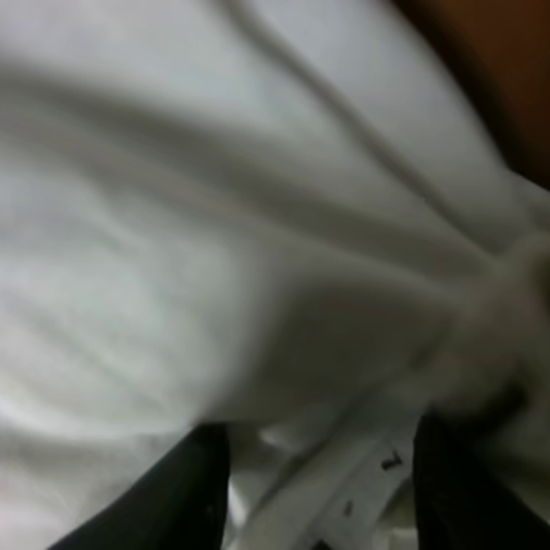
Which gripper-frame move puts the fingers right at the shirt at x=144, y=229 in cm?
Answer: left 3.7cm / up 3.6cm / forward 2.6cm
